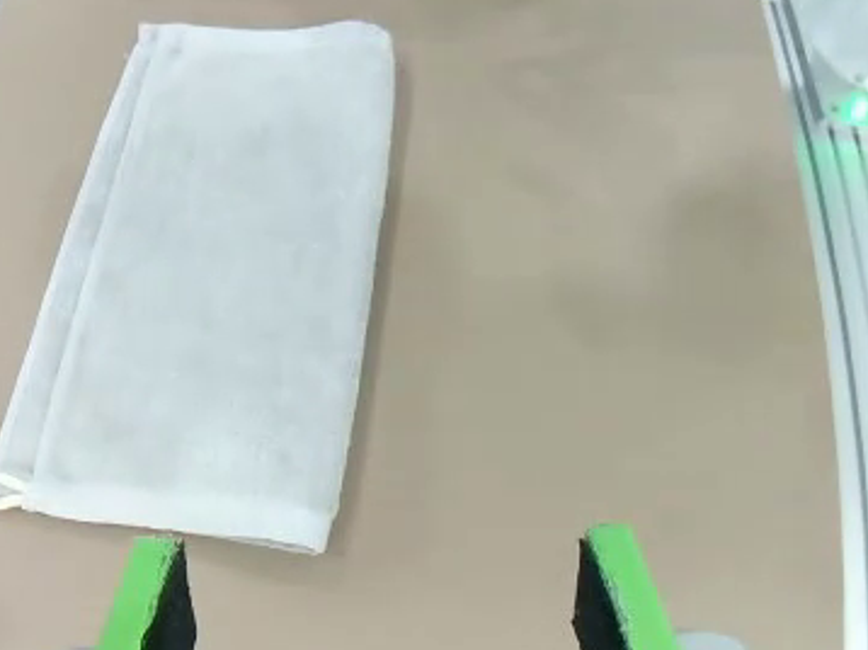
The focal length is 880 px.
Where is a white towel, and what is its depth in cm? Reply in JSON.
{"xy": [183, 401], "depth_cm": 46.1}
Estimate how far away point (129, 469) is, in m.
0.443
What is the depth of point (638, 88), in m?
0.582
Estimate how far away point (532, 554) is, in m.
0.435
